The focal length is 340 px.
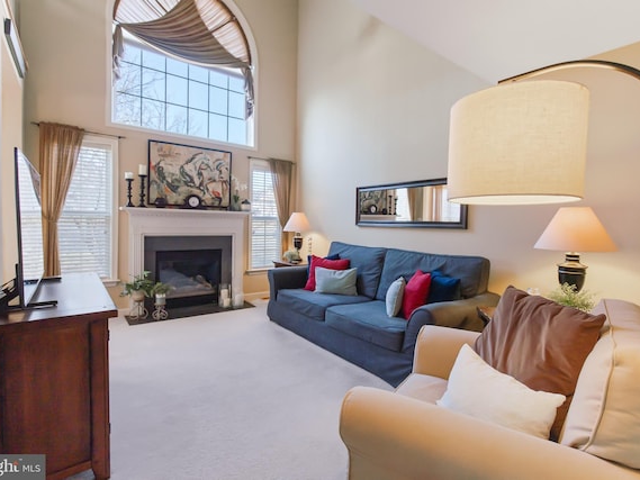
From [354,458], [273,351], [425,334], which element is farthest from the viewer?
[273,351]

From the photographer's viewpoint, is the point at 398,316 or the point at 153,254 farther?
the point at 153,254

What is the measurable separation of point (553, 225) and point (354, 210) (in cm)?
254

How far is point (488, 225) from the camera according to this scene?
312 cm

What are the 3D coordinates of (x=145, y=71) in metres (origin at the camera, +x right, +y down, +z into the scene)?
(-2.32, -2.24, 4.63)

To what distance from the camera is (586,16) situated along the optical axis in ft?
6.46

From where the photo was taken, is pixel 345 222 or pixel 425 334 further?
pixel 345 222

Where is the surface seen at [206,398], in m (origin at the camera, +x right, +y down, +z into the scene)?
(-0.78, 1.10, 2.40)

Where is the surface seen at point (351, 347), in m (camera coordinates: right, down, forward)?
(0.27, 0.93, 2.97)

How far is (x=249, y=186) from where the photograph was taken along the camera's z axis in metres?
5.30

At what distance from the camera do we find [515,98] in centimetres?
89

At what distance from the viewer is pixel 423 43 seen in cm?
244

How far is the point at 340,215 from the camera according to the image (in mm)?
4800

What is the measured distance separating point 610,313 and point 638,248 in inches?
56.4

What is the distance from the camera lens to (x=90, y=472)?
167cm

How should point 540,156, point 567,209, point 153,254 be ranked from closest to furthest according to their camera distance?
point 540,156 < point 567,209 < point 153,254

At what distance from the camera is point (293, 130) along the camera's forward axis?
569 centimetres

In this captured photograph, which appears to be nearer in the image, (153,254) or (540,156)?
(540,156)

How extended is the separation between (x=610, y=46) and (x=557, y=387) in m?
2.41

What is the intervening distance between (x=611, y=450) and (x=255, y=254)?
4924 mm

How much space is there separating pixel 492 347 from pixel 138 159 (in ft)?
14.8

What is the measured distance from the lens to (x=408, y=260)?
347 cm

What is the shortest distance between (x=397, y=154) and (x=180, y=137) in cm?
292
